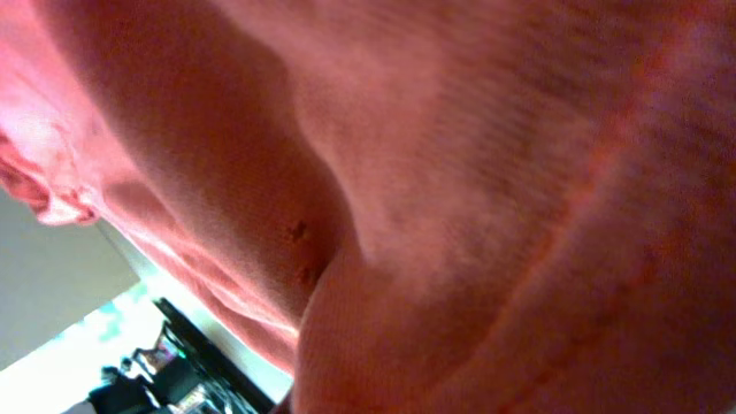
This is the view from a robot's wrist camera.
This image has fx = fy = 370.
For this image, determine the depth of the point at (167, 376).
A: 781mm
B: 554mm
B: 554mm
Say the depth of the point at (165, 359).
A: 584mm
B: 818mm
A: 584mm
Where along the depth axis is the point at (177, 347), counting from the camera?
A: 591mm
B: 1252mm
C: 406mm
D: 860mm
A: 591mm
From the point at (235, 391), how far is the point at (58, 261)?
A: 745mm
B: 528mm
C: 375mm
D: 266mm
A: 745mm
Who's closer to the camera, the point at (31, 330) or the point at (217, 382)?
A: the point at (31, 330)
B: the point at (217, 382)
B: the point at (217, 382)
what depth is the point at (58, 261) at
A: 935mm
B: 1613mm
A: 935mm
Find the depth of the point at (235, 391).
A: 1105mm
B: 508mm
B: 508mm
